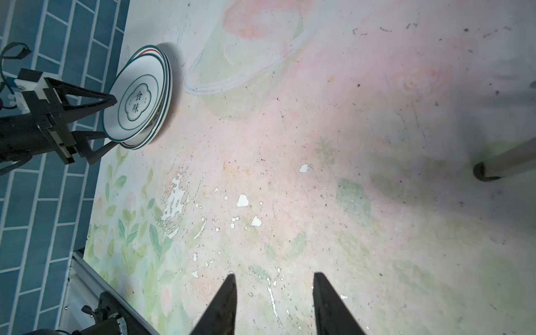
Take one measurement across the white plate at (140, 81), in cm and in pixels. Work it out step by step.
Real size ≈ 18.2 cm
Edge pixels: (115, 141), (154, 55)
Size in the image = √((154 - 115)² + (141 - 55)²) = 94 px
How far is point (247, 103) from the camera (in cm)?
28.7
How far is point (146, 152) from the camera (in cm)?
40.3
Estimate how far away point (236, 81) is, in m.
0.302
